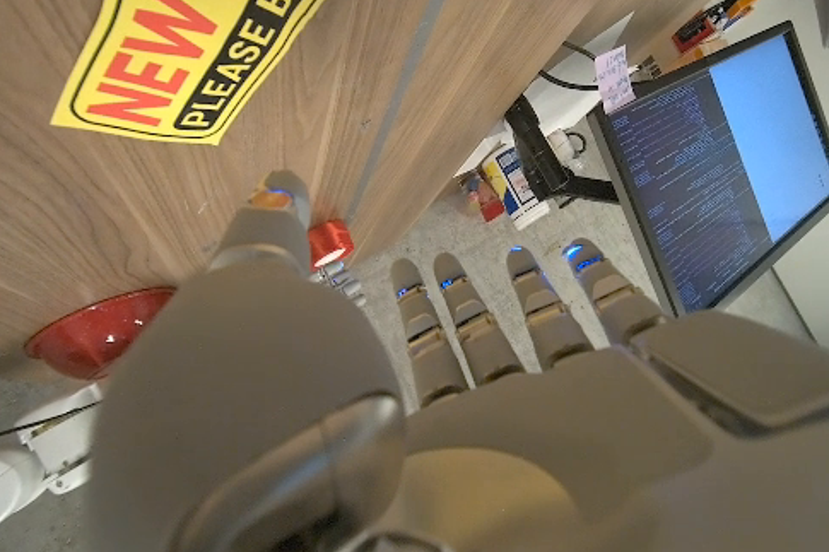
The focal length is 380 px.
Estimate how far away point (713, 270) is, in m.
0.651
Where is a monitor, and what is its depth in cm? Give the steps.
Pixel: (715, 147)
Edge pixels: (686, 66), (768, 267)
Size in the image = √((768 − 686)² + (267 − 66)²) = 217 px
Physical size ≈ 37.4 cm
Depth = focal length × physical size / size in the image = 380 × 37.4 / 217 = 65.5 cm
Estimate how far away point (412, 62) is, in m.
0.353
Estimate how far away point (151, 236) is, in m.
0.368
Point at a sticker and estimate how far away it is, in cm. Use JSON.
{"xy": [207, 14], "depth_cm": 20.6}
